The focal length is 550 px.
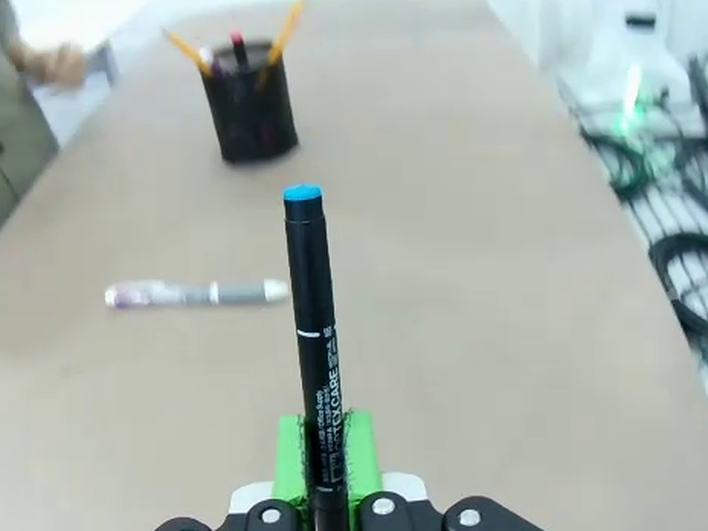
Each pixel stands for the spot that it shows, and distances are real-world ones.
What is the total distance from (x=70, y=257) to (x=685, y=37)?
2191 mm

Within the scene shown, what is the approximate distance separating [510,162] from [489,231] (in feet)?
0.332

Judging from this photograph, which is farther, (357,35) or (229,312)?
(357,35)

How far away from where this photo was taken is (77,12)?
1.307 m

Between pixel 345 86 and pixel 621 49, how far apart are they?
47.0cm

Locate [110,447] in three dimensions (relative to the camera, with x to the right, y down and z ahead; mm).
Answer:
(-143, 107, 292)

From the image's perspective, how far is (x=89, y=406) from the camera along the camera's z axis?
12.42 inches

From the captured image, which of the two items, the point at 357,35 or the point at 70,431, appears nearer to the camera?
the point at 70,431

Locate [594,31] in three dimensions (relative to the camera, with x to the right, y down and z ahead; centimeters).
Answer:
(40.1, -38.7, 79.9)

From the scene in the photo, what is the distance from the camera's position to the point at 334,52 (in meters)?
0.706

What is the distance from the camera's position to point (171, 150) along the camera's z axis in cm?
54.9

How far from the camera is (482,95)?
0.578m

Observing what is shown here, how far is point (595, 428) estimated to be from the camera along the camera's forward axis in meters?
0.282

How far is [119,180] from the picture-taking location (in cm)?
51.6

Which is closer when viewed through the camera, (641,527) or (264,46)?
(641,527)

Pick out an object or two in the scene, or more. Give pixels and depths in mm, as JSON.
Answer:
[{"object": "dark-and-blue pen", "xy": [313, 324], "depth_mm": 120}]

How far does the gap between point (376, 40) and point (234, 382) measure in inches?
22.39

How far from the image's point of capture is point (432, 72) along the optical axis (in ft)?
2.073
